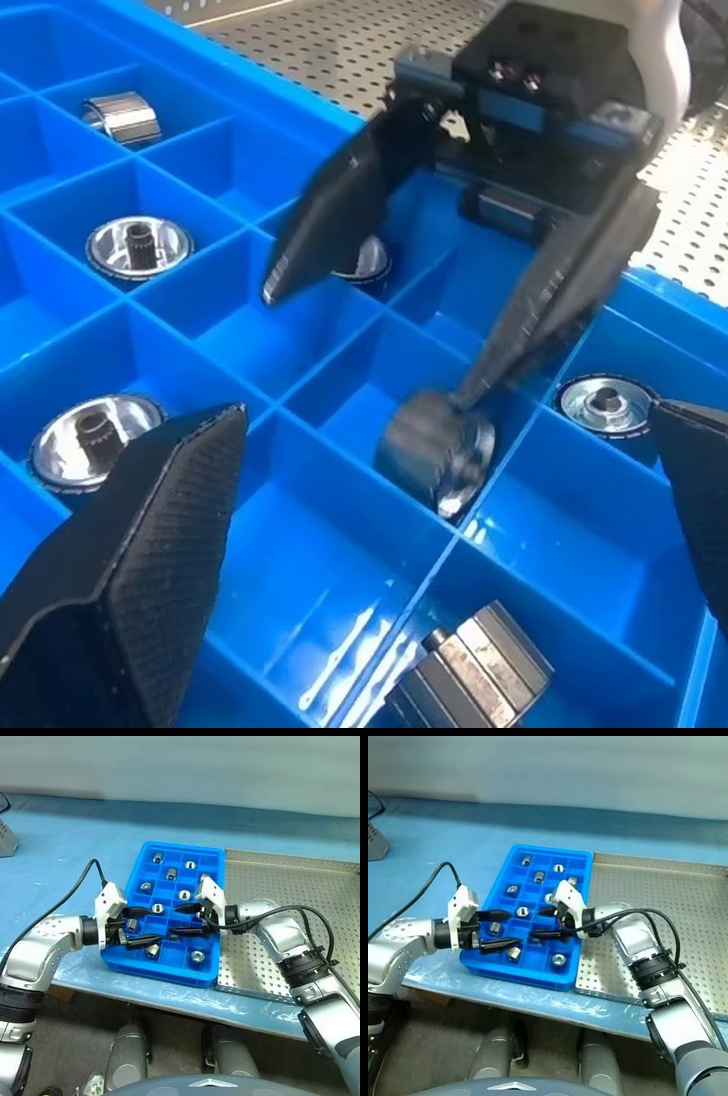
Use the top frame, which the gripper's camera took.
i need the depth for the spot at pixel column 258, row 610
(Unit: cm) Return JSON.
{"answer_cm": 15.3}
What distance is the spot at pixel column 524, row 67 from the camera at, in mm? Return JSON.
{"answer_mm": 147}
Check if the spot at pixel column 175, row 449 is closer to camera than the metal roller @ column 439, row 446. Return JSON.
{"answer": true}
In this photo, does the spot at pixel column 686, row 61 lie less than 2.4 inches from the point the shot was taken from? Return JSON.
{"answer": false}
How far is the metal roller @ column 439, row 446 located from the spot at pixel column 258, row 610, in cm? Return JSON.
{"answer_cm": 6.3}
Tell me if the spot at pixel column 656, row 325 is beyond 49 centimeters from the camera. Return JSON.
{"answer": false}
